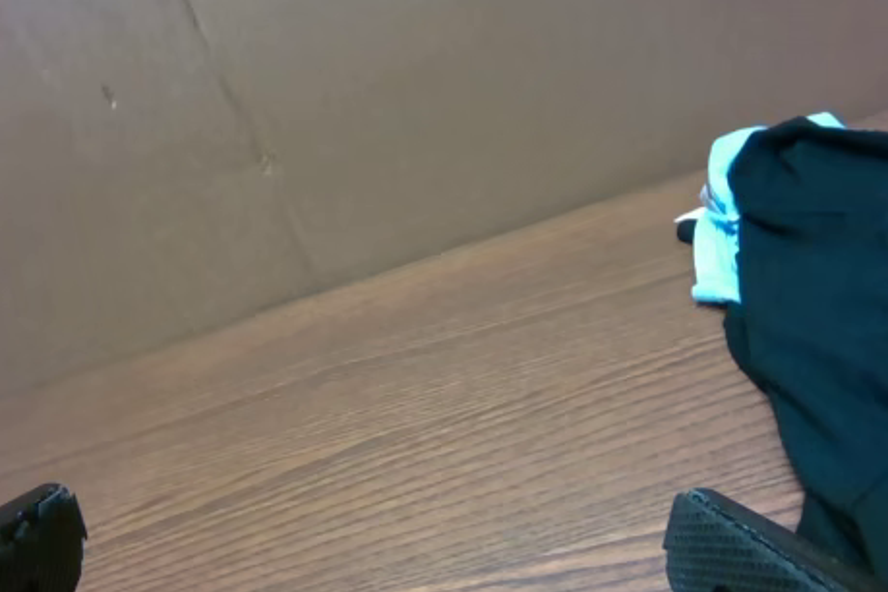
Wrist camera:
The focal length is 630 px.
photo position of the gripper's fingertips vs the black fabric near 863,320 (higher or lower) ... lower
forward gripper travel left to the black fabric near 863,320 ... 20.7 centimeters
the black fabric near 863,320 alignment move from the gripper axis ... 24.4 centimeters right, then 7.1 centimeters down
